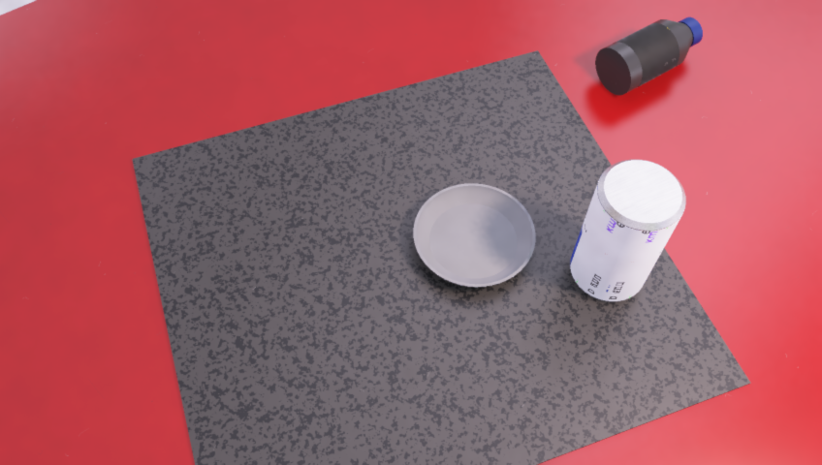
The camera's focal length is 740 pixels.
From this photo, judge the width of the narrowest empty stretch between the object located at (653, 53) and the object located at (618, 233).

0.17 m

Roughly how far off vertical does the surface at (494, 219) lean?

90°

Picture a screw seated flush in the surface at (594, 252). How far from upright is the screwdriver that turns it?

90°

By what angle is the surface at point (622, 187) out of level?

0°

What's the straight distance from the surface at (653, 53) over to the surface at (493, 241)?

0.26 m

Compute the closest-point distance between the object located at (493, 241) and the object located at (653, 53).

0.18 m

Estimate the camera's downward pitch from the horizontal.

58°

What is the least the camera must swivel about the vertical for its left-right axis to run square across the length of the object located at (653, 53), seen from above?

57°

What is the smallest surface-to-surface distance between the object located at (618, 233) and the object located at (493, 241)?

0.03 m

